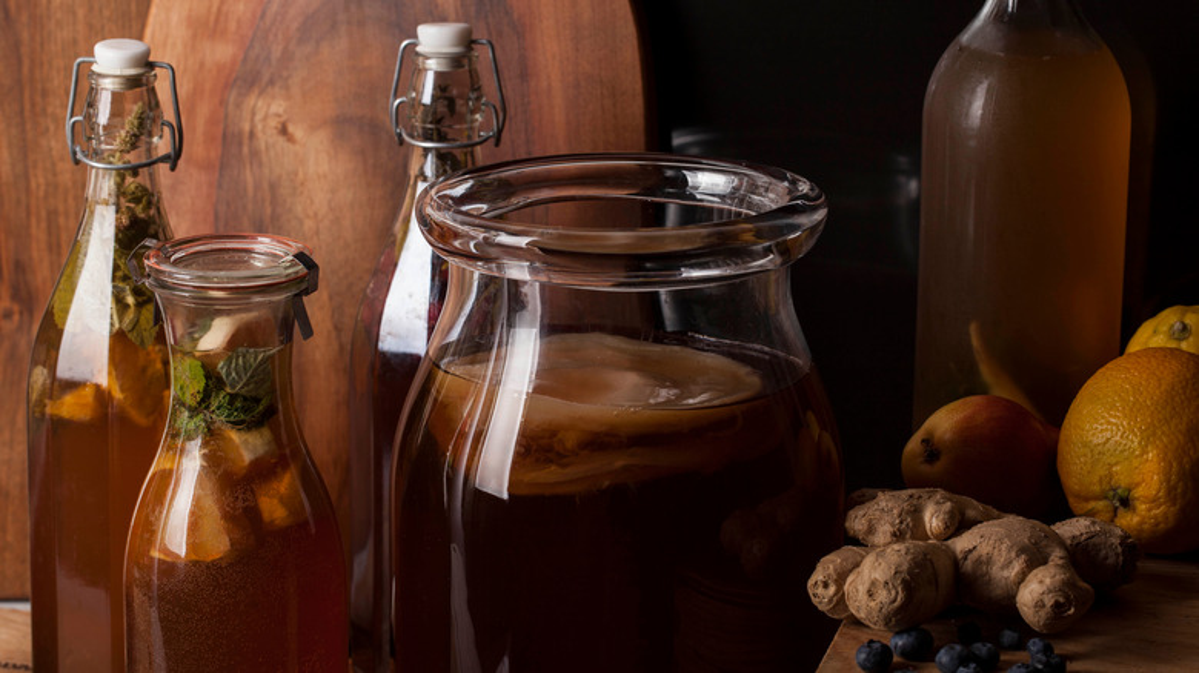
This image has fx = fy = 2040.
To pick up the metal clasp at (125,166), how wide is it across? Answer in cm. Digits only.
5.1
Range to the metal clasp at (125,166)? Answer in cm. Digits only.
91.0
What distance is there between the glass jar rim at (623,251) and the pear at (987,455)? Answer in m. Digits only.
0.243
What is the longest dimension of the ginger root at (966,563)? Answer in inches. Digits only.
4.6
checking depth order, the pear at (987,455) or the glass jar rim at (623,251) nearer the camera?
glass jar rim
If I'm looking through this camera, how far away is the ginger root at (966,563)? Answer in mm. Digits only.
765
